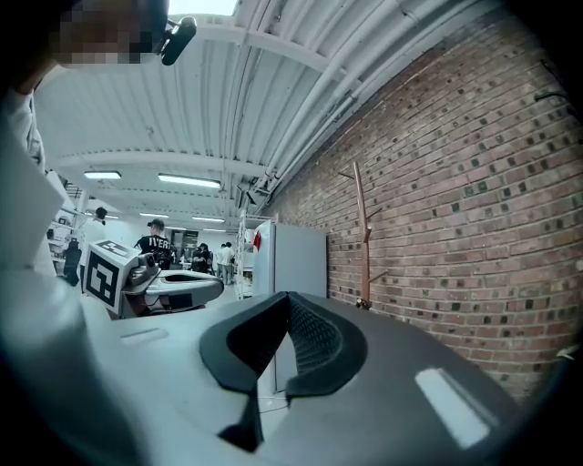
So how far away from us is the spot at pixel column 285, row 220 in this picture?
7.6 feet.

Tell which is farther away: the spot at pixel column 276, row 105 or the spot at pixel column 209, row 184.
The spot at pixel column 209, row 184.

In this image, which is closer: the spot at pixel column 407, row 287 or the spot at pixel column 287, row 152?
The spot at pixel column 407, row 287.

Measure how far the spot at pixel column 407, row 287 and the spot at pixel column 209, row 184 are from each other.
10.0 feet.

If I drew a straight line from the spot at pixel column 285, row 220 to the spot at pixel column 287, row 152, how long would it be?
3.6 feet.

